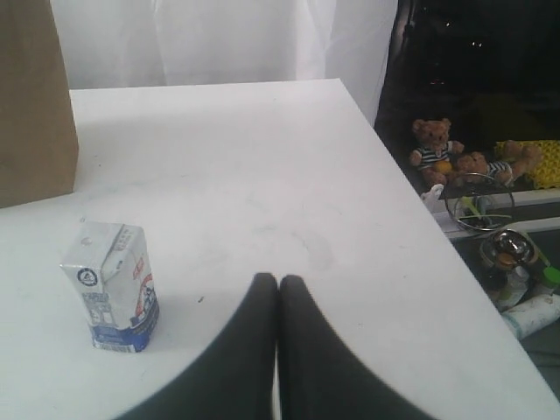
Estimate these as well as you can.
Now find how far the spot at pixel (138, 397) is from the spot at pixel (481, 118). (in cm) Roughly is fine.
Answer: Estimated: 195 cm.
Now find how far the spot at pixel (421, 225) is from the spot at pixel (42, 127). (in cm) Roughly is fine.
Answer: Estimated: 41 cm.
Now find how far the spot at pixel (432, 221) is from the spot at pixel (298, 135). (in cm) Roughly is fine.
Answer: Estimated: 23 cm.
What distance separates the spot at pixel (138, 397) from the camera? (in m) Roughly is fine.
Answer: It's about 0.32 m away.
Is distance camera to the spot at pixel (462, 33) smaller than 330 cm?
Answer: yep
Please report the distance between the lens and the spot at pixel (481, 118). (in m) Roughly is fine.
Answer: Its depth is about 1.93 m.
